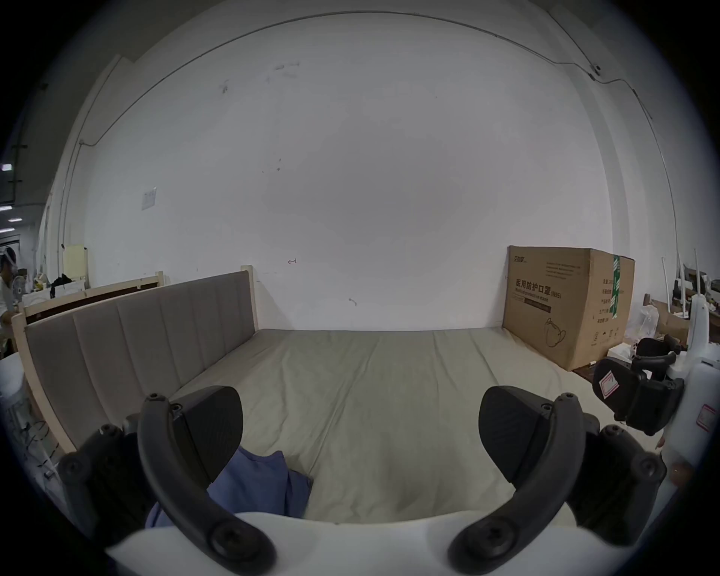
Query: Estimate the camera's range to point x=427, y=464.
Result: Close to 0.335 m.
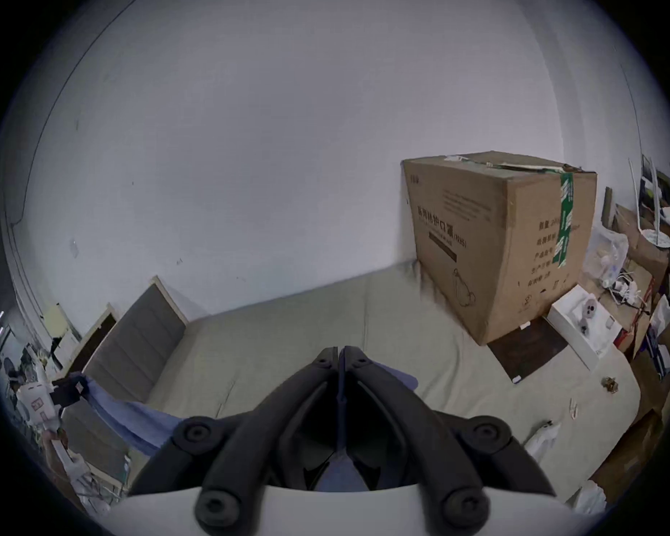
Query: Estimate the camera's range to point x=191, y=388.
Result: Close to 0.649 m.
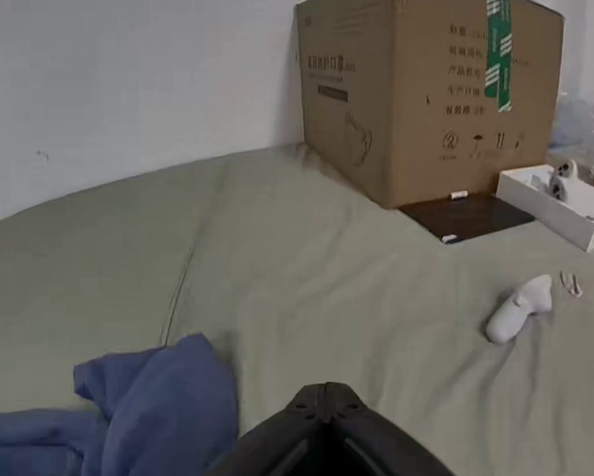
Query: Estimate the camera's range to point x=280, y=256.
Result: Close to 0.531 m.
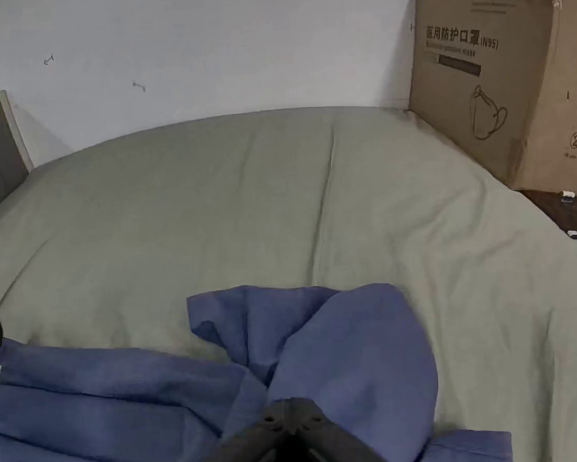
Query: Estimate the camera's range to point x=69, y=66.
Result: Close to 0.768 m.
